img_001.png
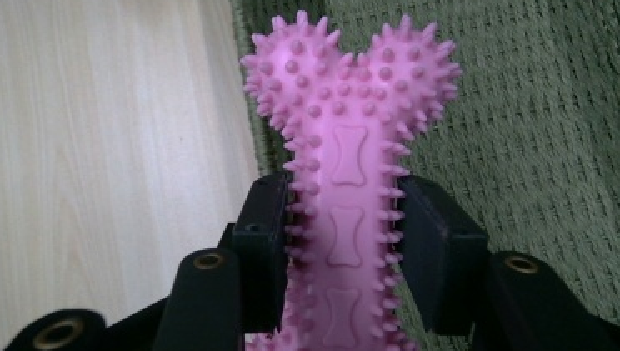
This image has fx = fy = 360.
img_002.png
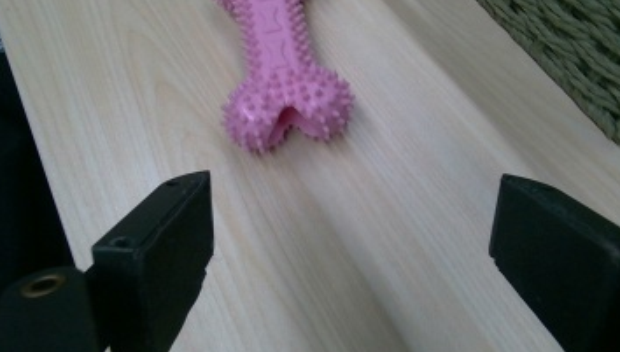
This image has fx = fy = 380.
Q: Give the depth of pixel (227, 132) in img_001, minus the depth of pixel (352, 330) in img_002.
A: 13.2 cm
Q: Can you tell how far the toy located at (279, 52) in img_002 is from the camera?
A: 16.9 cm
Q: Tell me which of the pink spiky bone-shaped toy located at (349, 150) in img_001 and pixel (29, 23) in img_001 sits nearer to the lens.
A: the pink spiky bone-shaped toy located at (349, 150) in img_001
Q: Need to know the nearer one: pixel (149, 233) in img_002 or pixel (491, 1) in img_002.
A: pixel (149, 233) in img_002
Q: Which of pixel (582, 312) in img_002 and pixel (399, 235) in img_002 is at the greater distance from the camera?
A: pixel (399, 235) in img_002
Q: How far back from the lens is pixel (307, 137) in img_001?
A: 8.0 cm
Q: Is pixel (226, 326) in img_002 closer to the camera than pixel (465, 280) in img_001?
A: nope
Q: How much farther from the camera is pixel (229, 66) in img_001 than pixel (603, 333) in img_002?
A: 22.7 cm
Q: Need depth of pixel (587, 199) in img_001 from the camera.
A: 26.2 cm
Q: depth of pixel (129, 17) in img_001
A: 30.5 cm
